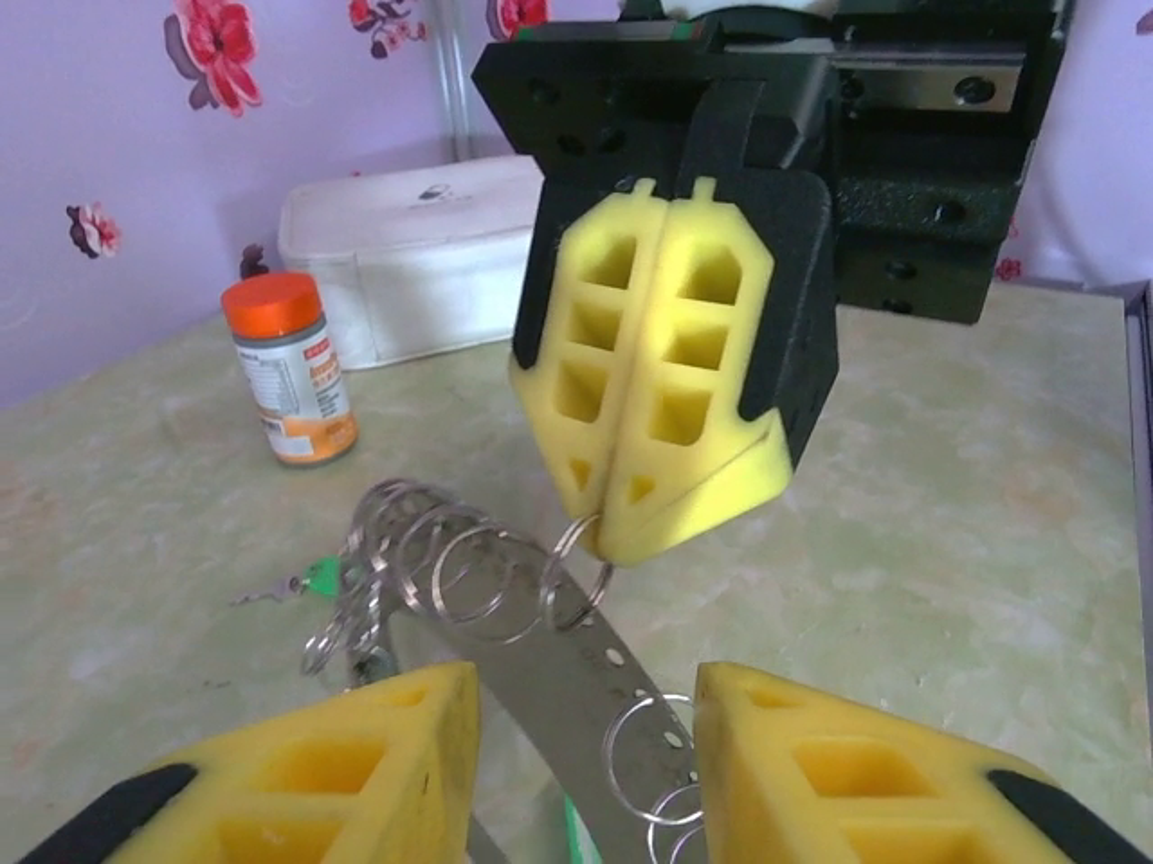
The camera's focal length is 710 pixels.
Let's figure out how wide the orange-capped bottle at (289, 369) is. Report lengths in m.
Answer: 0.050
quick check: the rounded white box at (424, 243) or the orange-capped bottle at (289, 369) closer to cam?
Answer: orange-capped bottle
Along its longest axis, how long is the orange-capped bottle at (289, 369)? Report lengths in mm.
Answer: 116
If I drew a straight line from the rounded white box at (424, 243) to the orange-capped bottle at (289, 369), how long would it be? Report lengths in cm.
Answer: 16.2
